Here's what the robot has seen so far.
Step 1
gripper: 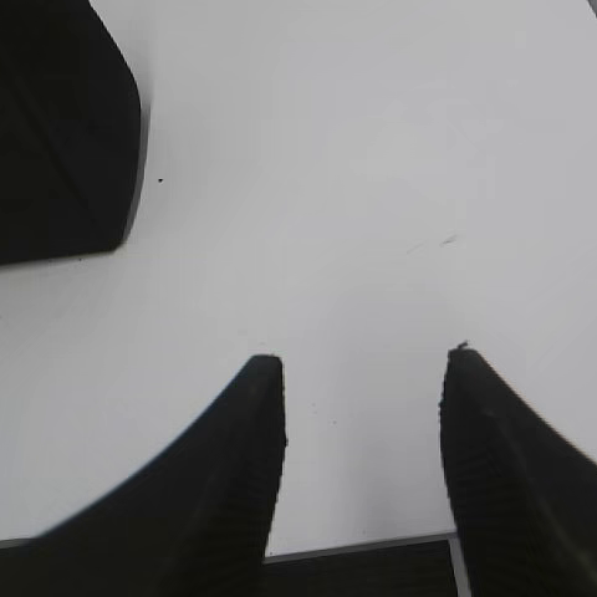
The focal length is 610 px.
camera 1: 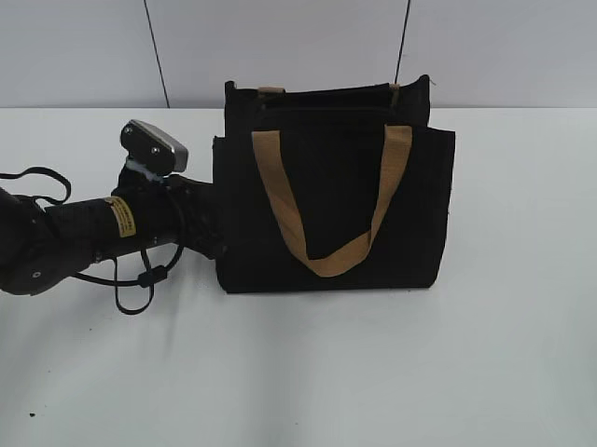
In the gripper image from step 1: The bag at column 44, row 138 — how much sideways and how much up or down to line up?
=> Left: 6 inches, up: 0 inches
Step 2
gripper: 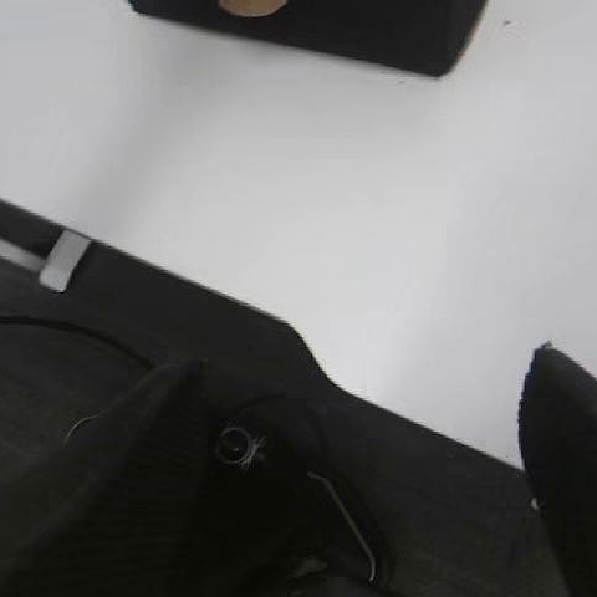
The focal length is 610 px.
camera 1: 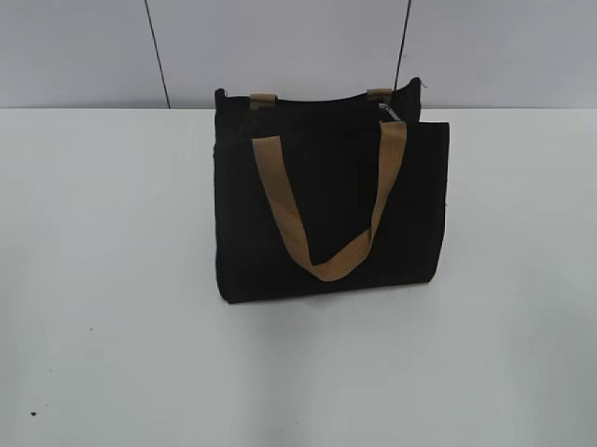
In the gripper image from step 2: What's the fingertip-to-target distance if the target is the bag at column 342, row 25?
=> 12 inches
